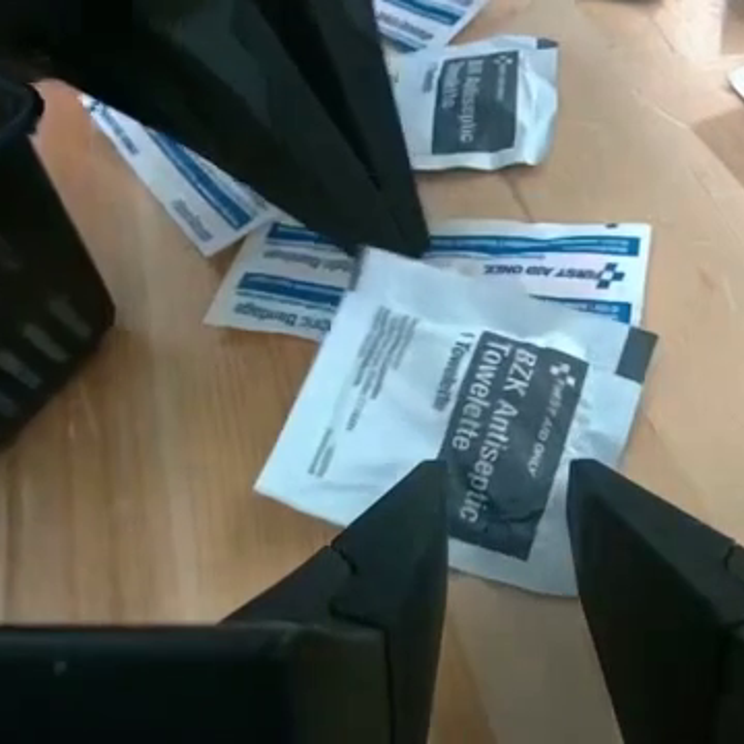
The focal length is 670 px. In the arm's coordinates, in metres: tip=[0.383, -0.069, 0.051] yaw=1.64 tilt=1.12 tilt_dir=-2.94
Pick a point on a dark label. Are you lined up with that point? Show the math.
Dark label: pixel (468, 414)
Where the gripper would land if lowered vertically: (520, 514)
Gap right in the image ~ -0.008 m
Gap up in the image ~ 0.021 m
Image right, in the arm's axes = (cos(yaw), sin(yaw)) = (cos(1.64), sin(1.64)) = (-0.069, 0.998)
Image up, in the arm's axes = (-sin(yaw), cos(yaw)) = (-0.998, -0.069)
Move = gap right * image right + gap up * image up = -0.008 * (-0.069, 0.998) + 0.021 * (-0.998, -0.069) = (-0.020, -0.009) m
Goal = tip + move = (0.383, -0.069) + (-0.020, -0.009) = (0.363, -0.078) m
Length of the move = sqrt((-0.020)**2 + (-0.009)**2) = 0.022 m
Lined up (within 0.02 m)? 0.022 >= 0.02, so no
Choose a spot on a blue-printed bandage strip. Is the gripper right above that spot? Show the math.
Blue-printed bandage strip: pixel (532, 253)
Where the gripper would land if lowered vertically: (520, 514)
Gap right in the image ~ 0.009 m
Gap up in the image ~ 0.057 m
Image right, in the arm's axes = (cos(yaw), sin(yaw)) = (cos(1.64), sin(1.64)) = (-0.069, 0.998)
Image up, in the arm's axes = (-sin(yaw), cos(yaw)) = (-0.998, -0.069)
Move = gap right * image right + gap up * image up = 0.009 * (-0.069, 0.998) + 0.057 * (-0.998, -0.069) = (-0.058, 0.005) m
Goal = tip + move = (0.383, -0.069) + (-0.058, 0.005) = (0.325, -0.064) m
Length of the move = sqrt((-0.058)**2 + 0.005**2) = 0.058 m
Lined up (within 0.02 m)? 0.058 >= 0.02, so no
